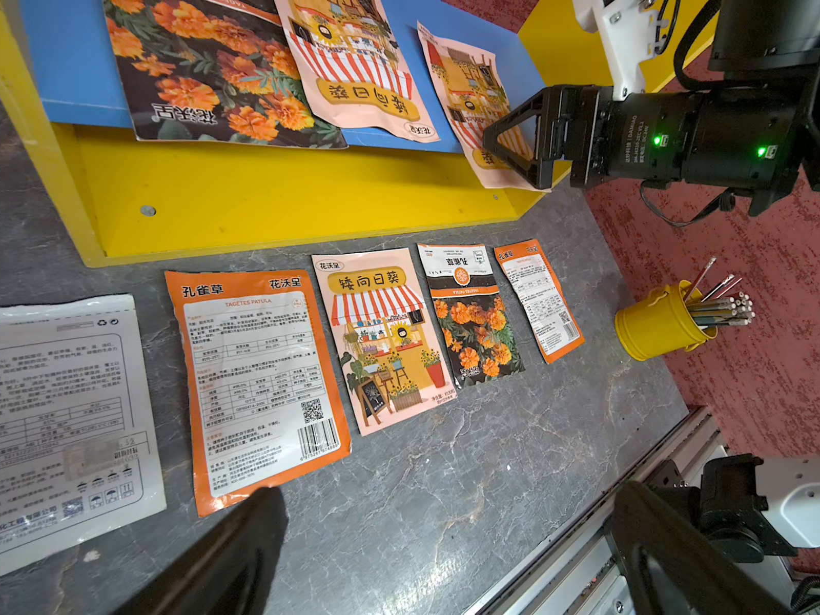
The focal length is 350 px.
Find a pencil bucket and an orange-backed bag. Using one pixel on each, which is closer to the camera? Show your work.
Pencil bucket: pixel (655, 325), depth ≈ 55.4 cm
Orange-backed bag: pixel (265, 406), depth ≈ 27.6 cm
Compare the depths: 27.6 < 55.4
Closer to the camera: orange-backed bag
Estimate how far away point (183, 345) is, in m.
0.264
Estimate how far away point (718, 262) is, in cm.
63.1
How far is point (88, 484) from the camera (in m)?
0.210
